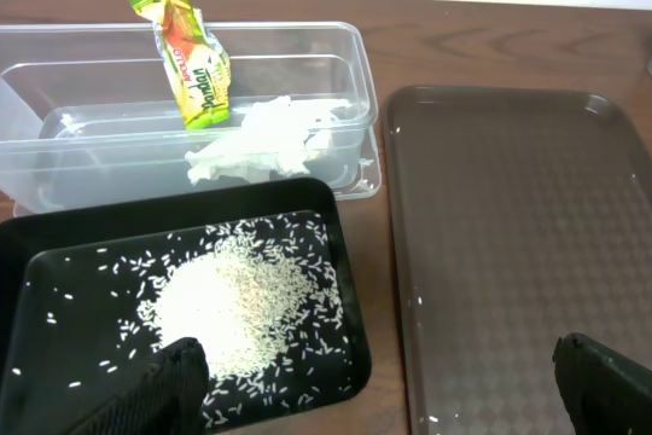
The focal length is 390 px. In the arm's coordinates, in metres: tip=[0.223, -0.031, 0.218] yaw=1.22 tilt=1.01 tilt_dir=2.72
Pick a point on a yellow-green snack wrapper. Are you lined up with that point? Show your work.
Yellow-green snack wrapper: at (197, 62)
Where the gripper would land if it went straight down: (340, 423)
Error right in the image ~ -0.152 m
Error up in the image ~ 0.290 m
Image right, in the arm's axes = (cos(yaw), sin(yaw)) = (cos(1.22), sin(1.22)) = (0.344, 0.939)
Image up, in the arm's axes = (-sin(yaw), cos(yaw)) = (-0.939, 0.344)
Move = error right * image right + error up * image up = -0.152 * (0.344, 0.939) + 0.290 * (-0.939, 0.344) = (-0.325, -0.043) m
New position = tip + move = (0.223, -0.031) + (-0.325, -0.043) = (-0.102, -0.074) m
Length of the move = sqrt((-0.325)**2 + (-0.043)**2) = 0.328 m
Lined up (within 0.02 m)? 0.328 >= 0.02, so no
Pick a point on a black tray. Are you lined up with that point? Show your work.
Black tray: at (44, 245)
Where the gripper would land if it went straight down: (340, 423)
Error right in the image ~ -0.256 m
Error up in the image ~ 0.128 m
Image right, in the arm's axes = (cos(yaw), sin(yaw)) = (cos(1.22), sin(1.22)) = (0.344, 0.939)
Image up, in the arm's axes = (-sin(yaw), cos(yaw)) = (-0.939, 0.344)
Move = error right * image right + error up * image up = -0.256 * (0.344, 0.939) + 0.128 * (-0.939, 0.344) = (-0.208, -0.196) m
New position = tip + move = (0.223, -0.031) + (-0.208, -0.196) = (0.015, -0.227) m
Length of the move = sqrt((-0.208)**2 + (-0.196)**2) = 0.286 m
Lined up (within 0.02 m)? 0.286 >= 0.02, so no
